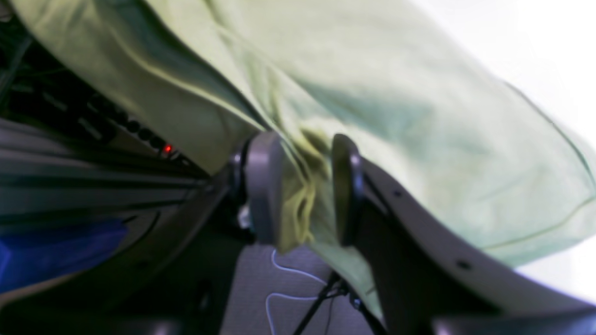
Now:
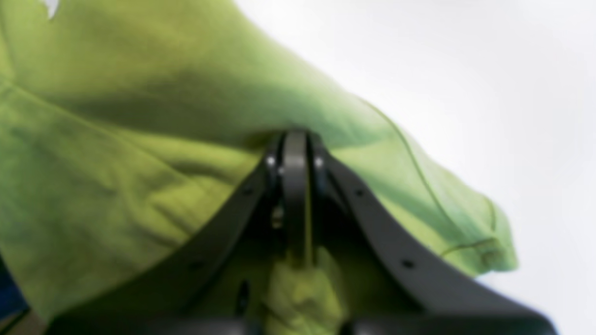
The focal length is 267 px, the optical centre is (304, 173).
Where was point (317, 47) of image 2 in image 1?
[498, 26]
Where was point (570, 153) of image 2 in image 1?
out of view
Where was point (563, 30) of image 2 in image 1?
out of view
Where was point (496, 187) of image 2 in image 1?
out of view
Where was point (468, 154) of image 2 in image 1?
out of view
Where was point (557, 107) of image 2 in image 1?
out of view
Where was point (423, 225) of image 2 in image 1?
[582, 179]
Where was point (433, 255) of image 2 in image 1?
on the gripper
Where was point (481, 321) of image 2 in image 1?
on the gripper
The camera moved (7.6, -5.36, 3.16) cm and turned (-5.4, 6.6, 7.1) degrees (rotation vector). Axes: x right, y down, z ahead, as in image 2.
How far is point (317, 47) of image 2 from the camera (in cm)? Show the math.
Match in image 1: (498, 26)
Lens distortion: small
With the camera's turn undone = (498, 26) rotated by (5.4, -6.6, -7.1) degrees = (444, -18)
Parallax in x = 444 - 317 = 127 px
Pixels from centre = 444 - 304 = 140 px
Depth = (focal length * move right - pixels from centre * move ahead) / parallax = (267 * 7.6 - 140 * 3.16) / 127 = (2029.2 - 442.4) / 127 = 1586.8 / 127 = 12.5 cm
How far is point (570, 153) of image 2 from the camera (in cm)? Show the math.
Match in image 1: out of view, so can't triangulate
Depth by eye ~ 13.6 cm
